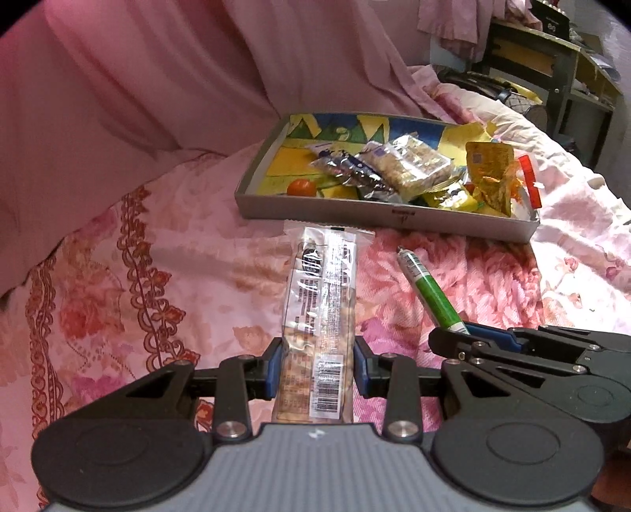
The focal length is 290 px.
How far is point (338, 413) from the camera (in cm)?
11.8
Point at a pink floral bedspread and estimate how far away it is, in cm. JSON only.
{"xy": [138, 276], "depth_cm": 27.6}
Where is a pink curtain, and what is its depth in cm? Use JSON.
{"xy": [138, 79], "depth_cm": 32.8}
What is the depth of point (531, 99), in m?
0.469
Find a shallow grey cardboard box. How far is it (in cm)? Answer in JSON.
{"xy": [387, 219], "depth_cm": 29.8}
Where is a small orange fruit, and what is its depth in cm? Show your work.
Position in the image: (302, 187)
Edge pixels: (287, 188), (316, 188)
Size in pixels = 316 − 287 = 29 px
Physical size ≈ 3.3 cm
Distance = focal length × physical size / size in pixels = 290 × 3.3 / 29 = 33.0 cm
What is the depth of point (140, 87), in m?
0.340
